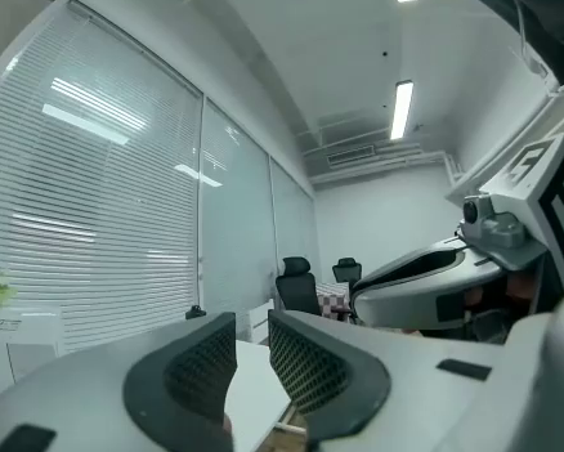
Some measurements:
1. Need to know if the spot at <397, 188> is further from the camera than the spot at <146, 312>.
Yep
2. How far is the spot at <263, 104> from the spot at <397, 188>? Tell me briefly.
The spot at <263, 104> and the spot at <397, 188> sit about 10.1 ft from each other.
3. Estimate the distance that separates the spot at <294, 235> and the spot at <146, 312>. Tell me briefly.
Measured point to point, the spot at <294, 235> and the spot at <146, 312> are 6.9 ft apart.
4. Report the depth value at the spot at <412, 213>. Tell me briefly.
The range from the camera to the spot at <412, 213> is 11.7 ft.
